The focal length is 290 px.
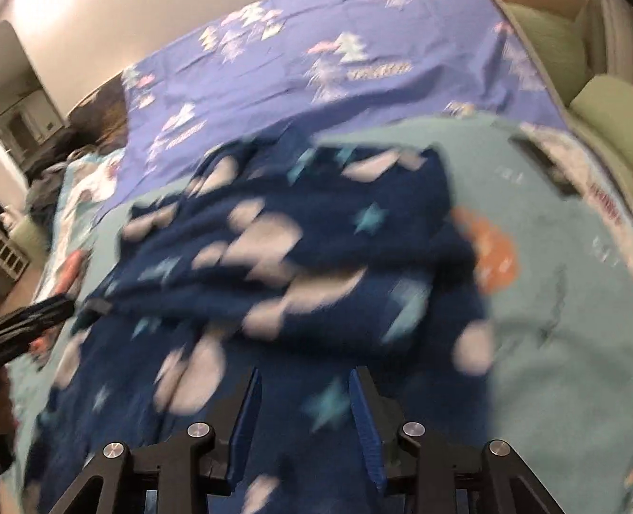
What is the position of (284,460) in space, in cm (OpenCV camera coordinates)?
(-1.7, 10.9, 13.0)

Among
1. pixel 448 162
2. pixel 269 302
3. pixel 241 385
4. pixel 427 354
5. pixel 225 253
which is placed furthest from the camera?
pixel 448 162

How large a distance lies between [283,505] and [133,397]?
0.492ft

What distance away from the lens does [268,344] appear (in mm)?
186

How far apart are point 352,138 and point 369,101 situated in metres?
0.262

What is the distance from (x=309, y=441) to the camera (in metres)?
0.135

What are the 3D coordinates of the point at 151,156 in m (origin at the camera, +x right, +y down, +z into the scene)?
(-0.560, -0.369, 0.859)

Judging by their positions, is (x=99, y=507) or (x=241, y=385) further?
(x=241, y=385)

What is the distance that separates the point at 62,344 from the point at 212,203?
33.6 cm

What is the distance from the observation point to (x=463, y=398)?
131 millimetres

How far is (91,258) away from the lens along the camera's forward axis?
0.587 metres

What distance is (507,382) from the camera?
14.6cm

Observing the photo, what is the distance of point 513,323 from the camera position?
17.3cm

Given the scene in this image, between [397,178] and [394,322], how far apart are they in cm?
15.8

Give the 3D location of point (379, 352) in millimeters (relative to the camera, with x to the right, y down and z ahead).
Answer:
(36, 53, 158)

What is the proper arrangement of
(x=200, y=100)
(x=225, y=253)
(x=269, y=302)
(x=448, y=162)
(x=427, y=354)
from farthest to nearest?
(x=200, y=100) > (x=448, y=162) > (x=225, y=253) > (x=269, y=302) > (x=427, y=354)

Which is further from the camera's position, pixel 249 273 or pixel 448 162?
pixel 448 162

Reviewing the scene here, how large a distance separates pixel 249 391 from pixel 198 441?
0.096 feet

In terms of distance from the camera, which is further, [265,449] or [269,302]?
[269,302]

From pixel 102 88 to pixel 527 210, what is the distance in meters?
1.601

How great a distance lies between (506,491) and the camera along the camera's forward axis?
42 millimetres

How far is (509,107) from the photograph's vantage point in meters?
0.547

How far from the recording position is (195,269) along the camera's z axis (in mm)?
229
